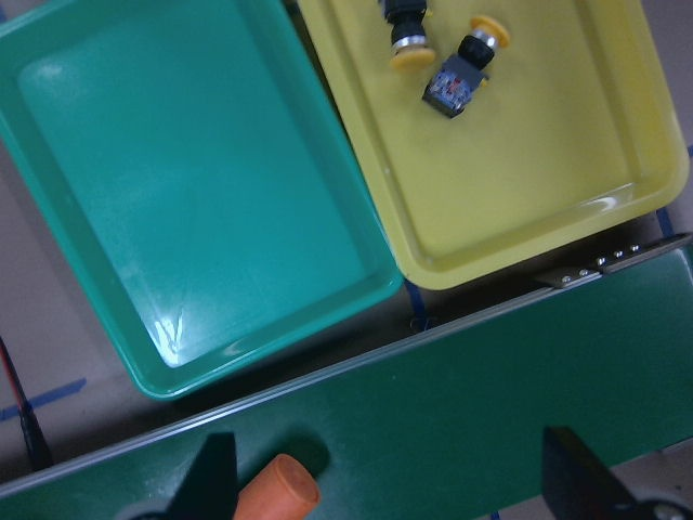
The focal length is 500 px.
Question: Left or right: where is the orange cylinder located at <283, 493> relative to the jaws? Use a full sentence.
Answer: Relative to the end effector, the orange cylinder located at <283, 493> falls on the left.

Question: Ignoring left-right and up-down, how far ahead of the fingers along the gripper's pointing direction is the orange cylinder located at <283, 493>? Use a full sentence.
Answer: The forward offset of the orange cylinder located at <283, 493> from the gripper's fingertips along the approach axis is 19.4 centimetres.

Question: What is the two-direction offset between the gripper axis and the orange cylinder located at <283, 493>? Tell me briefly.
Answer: It's 6.1 centimetres left and 13.0 centimetres down.

